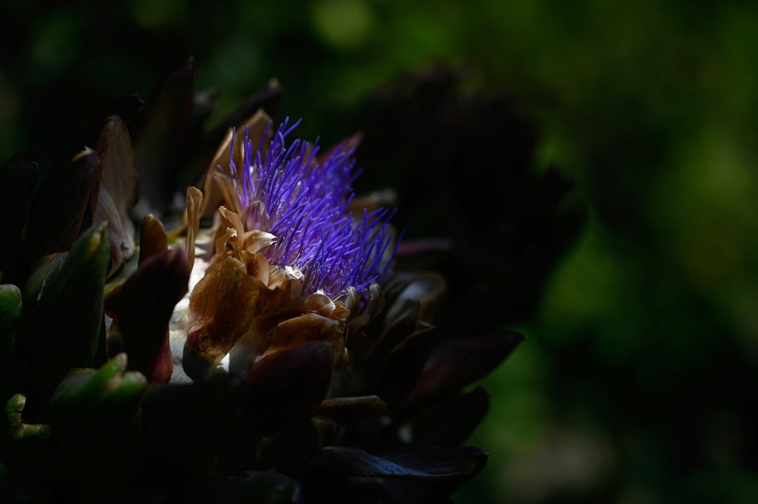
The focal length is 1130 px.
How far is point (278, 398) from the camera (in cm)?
26.4
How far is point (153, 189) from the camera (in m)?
0.324
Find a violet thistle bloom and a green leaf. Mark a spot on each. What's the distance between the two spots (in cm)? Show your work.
Violet thistle bloom: pixel (283, 253), depth ≈ 29.1 cm
Green leaf: pixel (66, 308), depth ≈ 25.6 cm
Difference in the image plane ≈ 4.8 cm
Depth difference = 29.1 - 25.6 = 3.5 cm
Distance = sqrt(difference in the image plane^2 + depth difference^2) = sqrt(4.8^2 + 3.5^2) = 5.9 cm
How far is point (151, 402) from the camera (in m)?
0.251
